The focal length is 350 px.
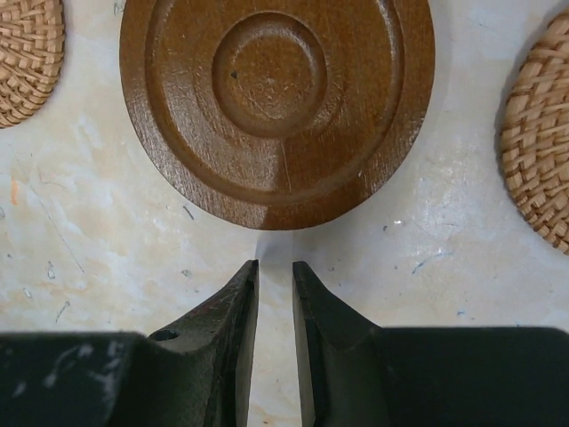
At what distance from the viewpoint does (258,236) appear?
0.492ft

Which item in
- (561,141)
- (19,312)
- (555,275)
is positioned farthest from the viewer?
(19,312)

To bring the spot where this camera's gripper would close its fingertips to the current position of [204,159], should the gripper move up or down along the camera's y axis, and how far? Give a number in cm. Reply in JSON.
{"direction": "up", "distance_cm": 4.2}

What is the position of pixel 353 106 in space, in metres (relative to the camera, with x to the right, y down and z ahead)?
(0.023, -0.037, 0.116)

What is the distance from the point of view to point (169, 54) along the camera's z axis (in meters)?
0.122

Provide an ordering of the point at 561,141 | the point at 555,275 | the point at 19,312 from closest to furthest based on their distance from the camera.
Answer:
the point at 561,141, the point at 555,275, the point at 19,312

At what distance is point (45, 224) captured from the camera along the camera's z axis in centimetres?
17.1

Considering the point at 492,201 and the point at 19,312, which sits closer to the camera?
the point at 492,201

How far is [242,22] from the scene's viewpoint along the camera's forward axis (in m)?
0.116

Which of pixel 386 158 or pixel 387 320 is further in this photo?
pixel 387 320

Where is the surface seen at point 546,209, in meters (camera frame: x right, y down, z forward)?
(0.091, -0.002, 0.119)

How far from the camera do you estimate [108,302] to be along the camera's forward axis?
0.592ft

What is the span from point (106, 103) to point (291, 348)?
0.448 ft

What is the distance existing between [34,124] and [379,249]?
159 millimetres

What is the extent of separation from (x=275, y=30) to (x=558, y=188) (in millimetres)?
108

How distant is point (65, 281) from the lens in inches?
7.15

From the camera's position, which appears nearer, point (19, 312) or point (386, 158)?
point (386, 158)

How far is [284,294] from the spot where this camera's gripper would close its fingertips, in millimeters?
18

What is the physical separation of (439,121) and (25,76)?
0.162m

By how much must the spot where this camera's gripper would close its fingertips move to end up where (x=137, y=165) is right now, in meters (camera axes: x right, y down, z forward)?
(-0.060, -0.042, 0.000)

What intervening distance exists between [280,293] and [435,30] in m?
0.117

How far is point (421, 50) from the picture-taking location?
10.6 cm

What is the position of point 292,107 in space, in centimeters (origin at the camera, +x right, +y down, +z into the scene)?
(0.3, -3.9, 12.3)

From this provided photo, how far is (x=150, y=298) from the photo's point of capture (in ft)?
0.571

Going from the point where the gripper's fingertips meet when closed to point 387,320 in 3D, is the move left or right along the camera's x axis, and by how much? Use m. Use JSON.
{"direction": "right", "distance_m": 0.049}

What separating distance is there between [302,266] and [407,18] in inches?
3.43

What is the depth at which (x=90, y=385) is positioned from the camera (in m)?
0.030
